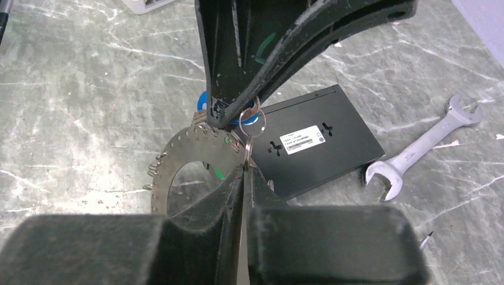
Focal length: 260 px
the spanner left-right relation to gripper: right
